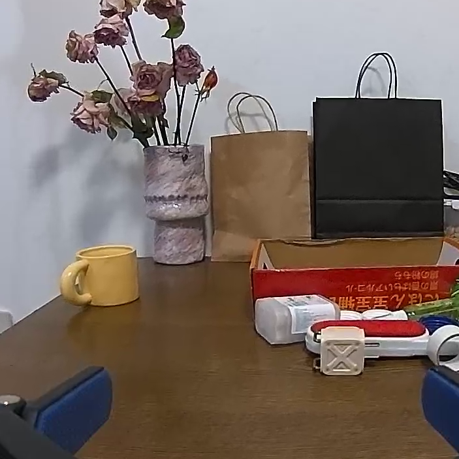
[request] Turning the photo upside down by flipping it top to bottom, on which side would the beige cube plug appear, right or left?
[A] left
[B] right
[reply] B
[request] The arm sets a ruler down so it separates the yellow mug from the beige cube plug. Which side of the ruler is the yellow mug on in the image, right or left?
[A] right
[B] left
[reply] B
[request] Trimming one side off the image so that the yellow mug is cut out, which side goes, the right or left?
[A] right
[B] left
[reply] B
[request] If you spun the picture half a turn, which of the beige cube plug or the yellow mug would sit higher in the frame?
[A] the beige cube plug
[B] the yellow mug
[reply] A
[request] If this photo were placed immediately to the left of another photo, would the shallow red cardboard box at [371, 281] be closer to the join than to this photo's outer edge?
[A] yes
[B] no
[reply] A
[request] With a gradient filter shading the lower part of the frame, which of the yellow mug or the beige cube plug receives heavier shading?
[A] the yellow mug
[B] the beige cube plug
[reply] B
